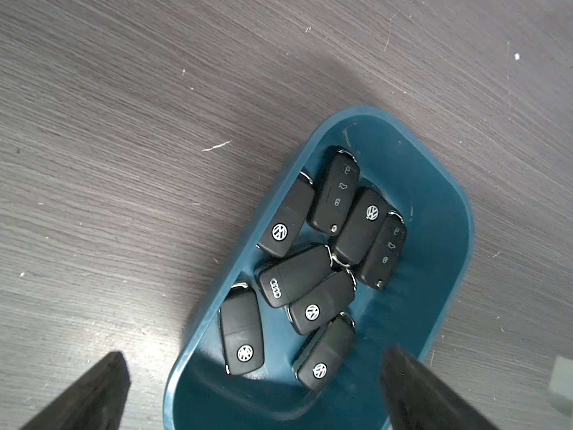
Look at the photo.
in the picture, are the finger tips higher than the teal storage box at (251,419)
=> yes
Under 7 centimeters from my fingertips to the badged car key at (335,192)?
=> no
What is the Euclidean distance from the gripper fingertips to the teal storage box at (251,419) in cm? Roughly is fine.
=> approx. 17 centimeters
